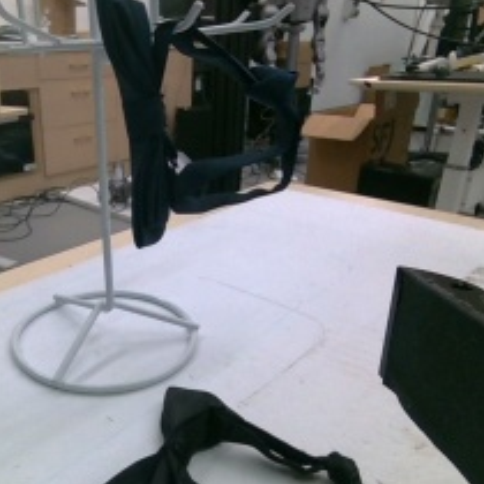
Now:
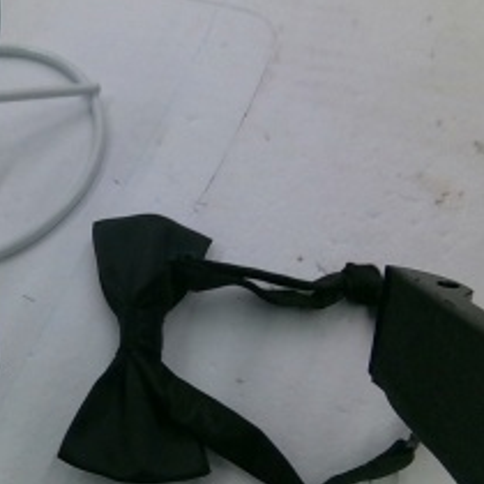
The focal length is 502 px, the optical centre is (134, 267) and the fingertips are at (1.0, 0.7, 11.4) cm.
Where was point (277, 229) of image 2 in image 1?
[293, 429]
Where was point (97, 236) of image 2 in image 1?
[167, 395]
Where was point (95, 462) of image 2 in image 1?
out of view
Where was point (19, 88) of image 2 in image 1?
[150, 310]
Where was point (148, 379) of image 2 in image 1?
[172, 470]
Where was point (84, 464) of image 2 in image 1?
out of view
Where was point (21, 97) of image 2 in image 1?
[150, 315]
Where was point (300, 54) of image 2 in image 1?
[339, 346]
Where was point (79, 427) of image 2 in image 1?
[115, 483]
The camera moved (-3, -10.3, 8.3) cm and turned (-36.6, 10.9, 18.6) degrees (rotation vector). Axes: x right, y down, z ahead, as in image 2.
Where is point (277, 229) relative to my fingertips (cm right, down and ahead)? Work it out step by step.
Match in image 1: (293, 429)
Lens distortion: small
Corrected for the turn = (293, 429) rotated by (36.6, -10.9, -18.6) degrees = (184, 58)
Parallax in y = 58 − 229 = -171 px
Pixels from centre = 58 − 267 = -209 px
Depth = (focal length × move down − pixels from centre × move ahead) ÷ parallax = (502 × (-10.3) − (-209) × 8.3) ÷ (-171) = (-5170.6 − (-1734.7)) ÷ (-171) = -3435.9 ÷ (-171) = 20.1 cm
Right of the camera = (x − centre x) × depth ÷ focal length = (277 − 134) × 20.1 ÷ 502 = 5.7 cm
Down from the camera = (y − centre y) × depth ÷ focal length = (229 − 267) × 20.1 ÷ 502 = -1.5 cm
Offset = (right, down, depth) − fingertips = (5.7, -1.5, 20.1) − (1.0, 0.7, 11.4) = (4.7, -2.2, 8.7) cm
Between the fingers? no
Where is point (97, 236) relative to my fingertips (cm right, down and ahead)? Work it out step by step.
Match in image 1: (167, 395)
Lens distortion: small
Corrected for the turn = (167, 395) rotated by (36.6, -10.9, -18.6) degrees = (54, 64)
Parallax in y = 64 − 236 = -172 px
Pixels from centre = 64 − 267 = -203 px
Depth = (focal length × move down − pixels from centre × move ahead) ÷ parallax = (502 × (-10.3) − (-203) × 8.3) ÷ (-172) = (-5170.6 − (-1684.9)) ÷ (-172) = -3485.7 ÷ (-172) = 20.3 cm
Right of the camera = (x − centre x) × depth ÷ focal length = (97 − 134) × 20.3 ÷ 502 = -1.5 cm
Down from the camera = (y − centre y) × depth ÷ focal length = (236 − 267) × 20.3 ÷ 502 = -1.3 cm
Offset = (right, down, depth) − fingertips = (-1.5, -1.3, 20.3) − (1.0, 0.7, 11.4) = (-2.5, -2.0, 8.9) cm
Between the fingers? no
